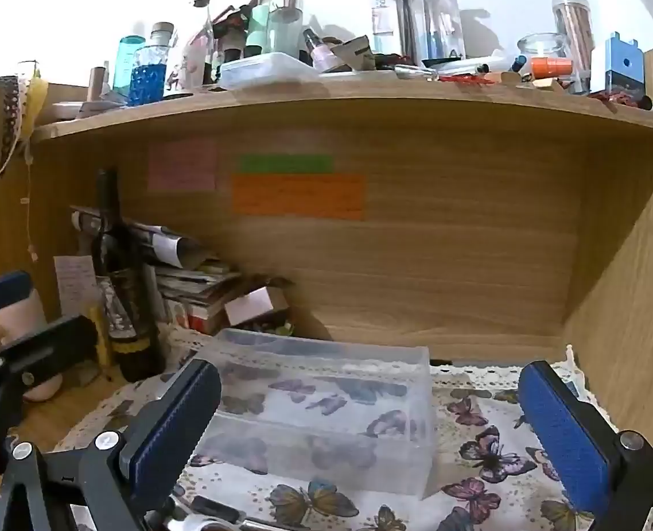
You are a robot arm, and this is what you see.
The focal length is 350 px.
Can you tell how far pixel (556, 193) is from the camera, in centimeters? I'd say 40.7 cm.
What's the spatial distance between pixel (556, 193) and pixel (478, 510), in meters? approx 0.408 m
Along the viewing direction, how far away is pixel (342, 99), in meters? Somewhere near 0.254 m.
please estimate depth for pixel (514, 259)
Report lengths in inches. Somewhere near 17.7 in.
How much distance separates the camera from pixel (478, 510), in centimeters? Depth: 23.7 cm.
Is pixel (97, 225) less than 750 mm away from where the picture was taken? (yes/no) yes
